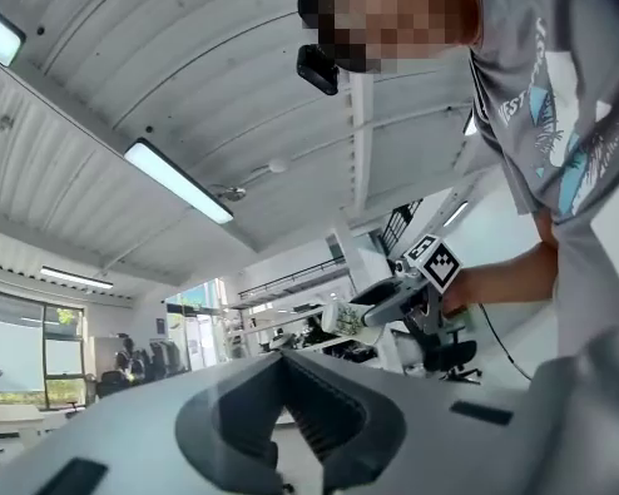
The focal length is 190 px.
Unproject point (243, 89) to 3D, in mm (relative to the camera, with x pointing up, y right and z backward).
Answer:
(1280, -487, -1220)

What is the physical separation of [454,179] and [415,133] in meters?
1.969

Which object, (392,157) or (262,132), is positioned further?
(392,157)

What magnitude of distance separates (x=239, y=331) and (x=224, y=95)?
2903mm

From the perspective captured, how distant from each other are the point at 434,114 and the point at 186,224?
12.257ft

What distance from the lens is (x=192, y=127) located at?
130.5 centimetres

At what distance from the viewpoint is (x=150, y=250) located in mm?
2478

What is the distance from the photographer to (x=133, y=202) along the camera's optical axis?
162.7cm

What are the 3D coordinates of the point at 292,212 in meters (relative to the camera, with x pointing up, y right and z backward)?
(0.568, -0.266, -3.013)

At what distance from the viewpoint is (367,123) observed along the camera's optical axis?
1.781m

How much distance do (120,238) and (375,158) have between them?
3.879 m

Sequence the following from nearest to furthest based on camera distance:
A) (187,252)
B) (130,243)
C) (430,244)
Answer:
(430,244)
(130,243)
(187,252)

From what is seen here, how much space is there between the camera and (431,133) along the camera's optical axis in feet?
7.783

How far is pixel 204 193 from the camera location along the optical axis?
153.5 centimetres

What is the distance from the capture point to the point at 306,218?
331.4cm

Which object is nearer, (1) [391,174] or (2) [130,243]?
(2) [130,243]

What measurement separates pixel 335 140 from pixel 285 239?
201.4cm

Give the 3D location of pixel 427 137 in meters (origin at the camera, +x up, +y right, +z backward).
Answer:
(1.642, 1.783, -2.425)

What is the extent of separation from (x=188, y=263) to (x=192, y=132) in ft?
9.021

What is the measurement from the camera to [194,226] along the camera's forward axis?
2440 mm

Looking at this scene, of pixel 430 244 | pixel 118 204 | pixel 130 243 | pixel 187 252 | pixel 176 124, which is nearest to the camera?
pixel 430 244

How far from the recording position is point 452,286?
28.1cm

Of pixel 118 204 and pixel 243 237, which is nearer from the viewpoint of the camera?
pixel 118 204
